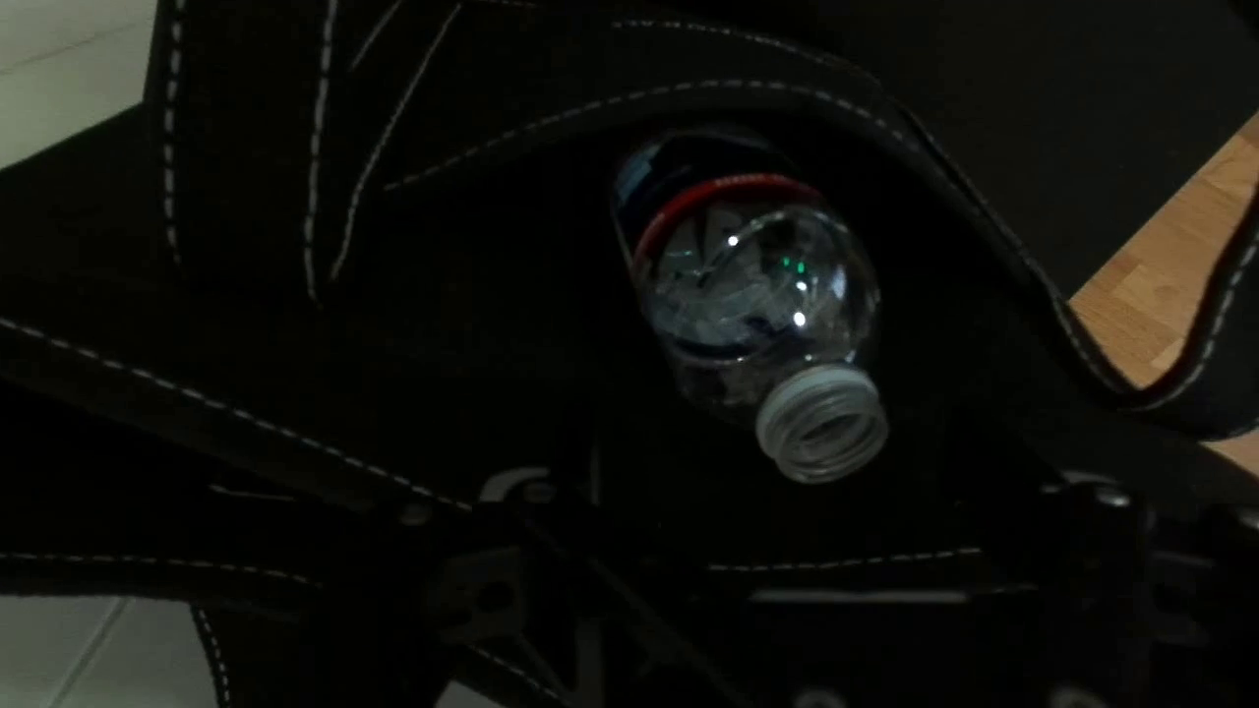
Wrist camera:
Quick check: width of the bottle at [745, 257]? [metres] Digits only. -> 0.053
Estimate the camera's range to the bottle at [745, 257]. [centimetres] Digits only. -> 16.8
